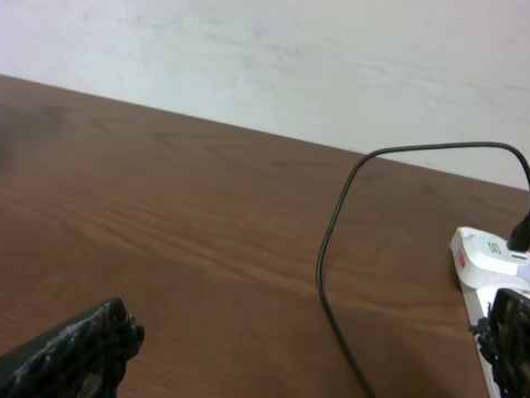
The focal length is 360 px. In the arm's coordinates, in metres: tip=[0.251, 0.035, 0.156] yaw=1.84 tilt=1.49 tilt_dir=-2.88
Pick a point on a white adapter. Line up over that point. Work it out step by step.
White adapter: at (495, 269)
Going straight down, the gripper lands: below the picture
Gap right in the picture ≈ 0.186 m
Gap up in the picture ≈ 0.183 m
Picture right, in the arm's axes = (cos(yaw), sin(yaw)) = (cos(1.84), sin(1.84)) = (-0.266, 0.964)
Picture up, in the arm's axes = (-sin(yaw), cos(yaw)) = (-0.964, -0.266)
Move = gap right × picture right + gap up × picture up = 0.186 × (-0.266, 0.964) + 0.183 × (-0.964, -0.266) = (-0.226, 0.131) m
Target = tip + move = (0.251, 0.035) + (-0.226, 0.131) = (0.025, 0.166) m
Distance to move = √((-0.226)² + 0.131²) = 0.261 m
Lined up before the move (within 0.02 m)? 0.261 ≥ 0.02, so no
